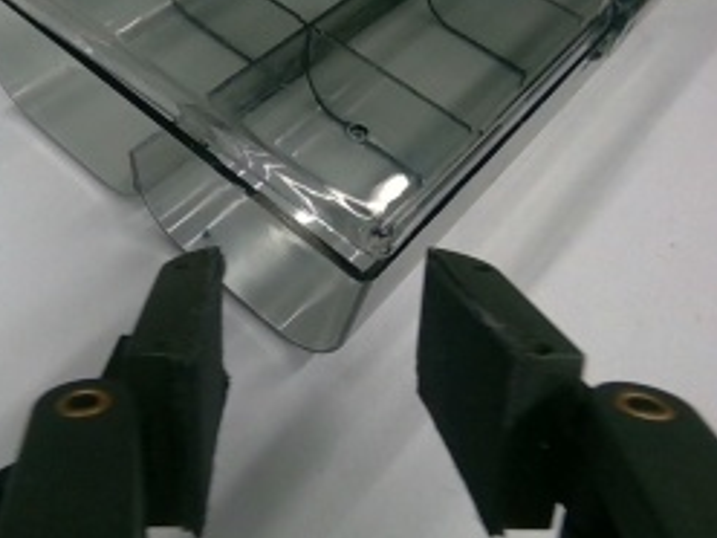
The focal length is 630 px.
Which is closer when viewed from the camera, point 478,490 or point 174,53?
point 478,490

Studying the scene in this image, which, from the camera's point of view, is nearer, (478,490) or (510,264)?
(478,490)

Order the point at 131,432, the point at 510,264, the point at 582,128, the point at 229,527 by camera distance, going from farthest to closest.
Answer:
1. the point at 582,128
2. the point at 510,264
3. the point at 229,527
4. the point at 131,432

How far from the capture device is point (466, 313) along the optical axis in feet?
0.282

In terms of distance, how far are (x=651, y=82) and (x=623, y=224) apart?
2.48 inches

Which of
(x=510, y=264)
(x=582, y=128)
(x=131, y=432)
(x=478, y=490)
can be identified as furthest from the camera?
(x=582, y=128)

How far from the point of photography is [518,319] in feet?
0.270

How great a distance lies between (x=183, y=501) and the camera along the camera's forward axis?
2.87 inches

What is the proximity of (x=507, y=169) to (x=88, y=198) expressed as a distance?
4.62 inches

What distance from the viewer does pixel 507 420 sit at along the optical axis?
77mm

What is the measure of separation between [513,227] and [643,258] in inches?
1.40

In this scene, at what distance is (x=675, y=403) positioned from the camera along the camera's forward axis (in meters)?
0.073

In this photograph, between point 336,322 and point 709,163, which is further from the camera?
point 709,163

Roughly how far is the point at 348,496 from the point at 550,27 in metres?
0.171

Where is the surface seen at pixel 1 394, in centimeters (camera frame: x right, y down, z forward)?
(-7.7, 2.7, 12.7)

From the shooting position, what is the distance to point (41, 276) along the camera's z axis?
14.2 cm

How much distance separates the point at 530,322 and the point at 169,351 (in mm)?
44

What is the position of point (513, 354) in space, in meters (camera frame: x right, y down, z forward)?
(0.017, 0.010, 0.075)

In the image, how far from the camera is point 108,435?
0.061 m

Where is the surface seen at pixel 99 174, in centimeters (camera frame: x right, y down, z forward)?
(-6.7, -2.4, 15.4)

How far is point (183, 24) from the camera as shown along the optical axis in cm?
19.1

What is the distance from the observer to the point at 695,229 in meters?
0.190

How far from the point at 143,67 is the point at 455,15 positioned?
131 millimetres
